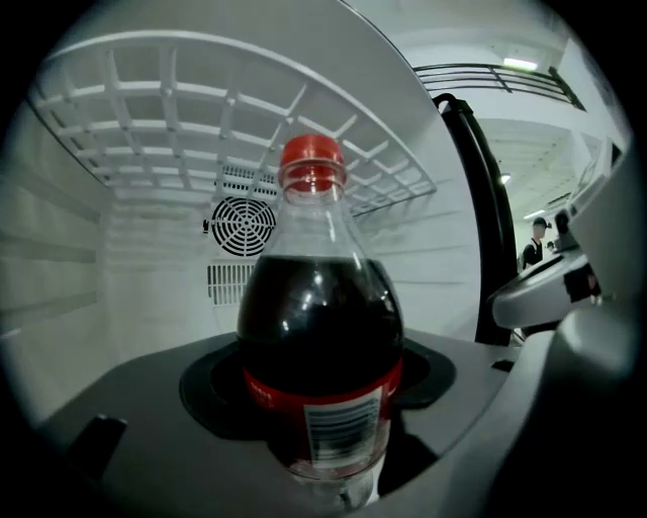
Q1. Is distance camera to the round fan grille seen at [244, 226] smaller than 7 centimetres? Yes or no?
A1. no

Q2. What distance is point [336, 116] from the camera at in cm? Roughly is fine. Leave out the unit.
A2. 16

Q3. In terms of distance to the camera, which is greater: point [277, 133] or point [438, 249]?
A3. point [438, 249]

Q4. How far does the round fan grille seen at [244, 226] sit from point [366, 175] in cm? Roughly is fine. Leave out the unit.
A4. 21

